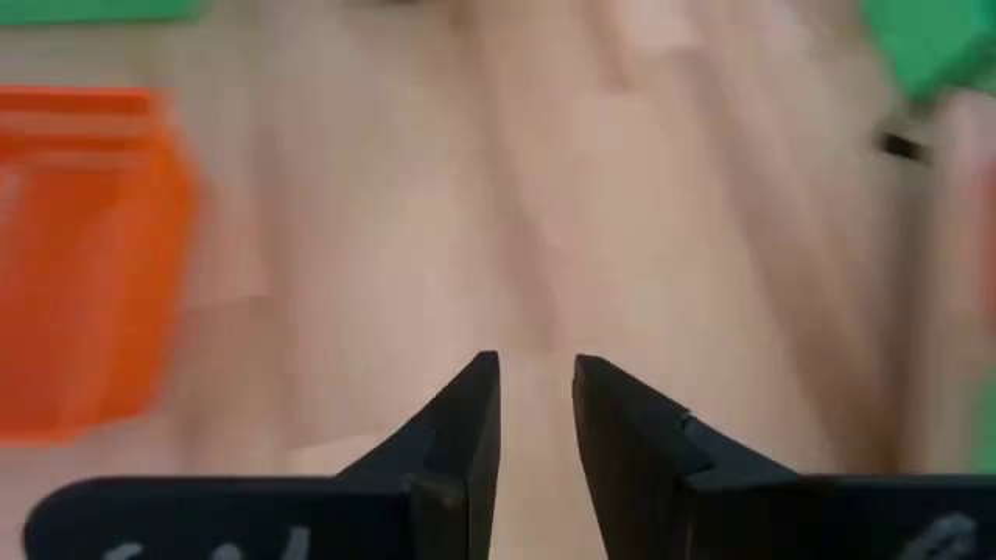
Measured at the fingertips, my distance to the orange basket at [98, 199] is 0.28 meters.
